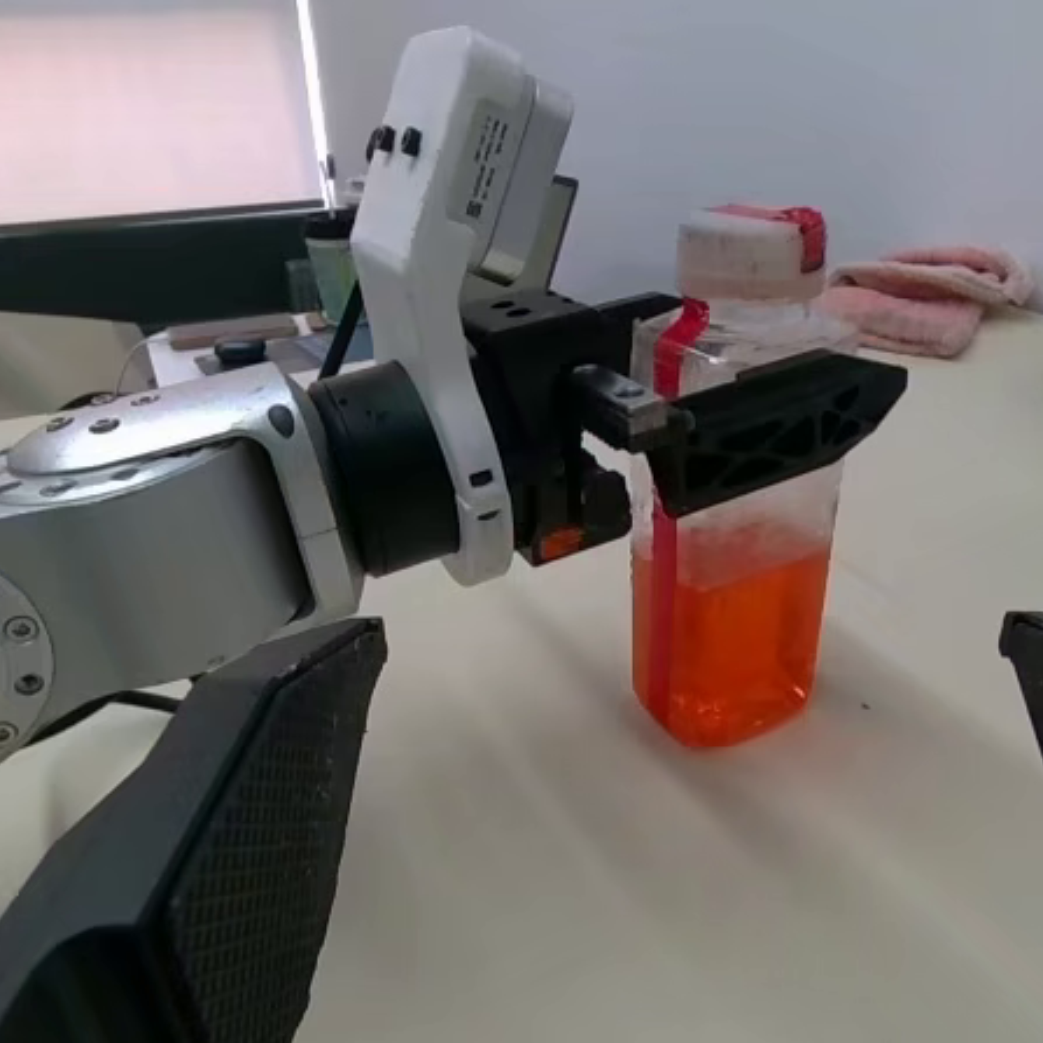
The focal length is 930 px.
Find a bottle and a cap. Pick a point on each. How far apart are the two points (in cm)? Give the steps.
Bottle: at (733, 577), depth ≈ 26.0 cm
Cap: at (738, 250), depth ≈ 22.0 cm
Gap across the image ≈ 7.9 cm
Depth gap = 26.0 - 22.0 = 4.0 cm
Straight-line distance = √(gap across the image² + depth gap²) = √(7.9² + 4.0²) = 8.9 cm
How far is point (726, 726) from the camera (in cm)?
28.7
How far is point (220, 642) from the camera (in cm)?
18.9
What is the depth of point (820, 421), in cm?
21.6
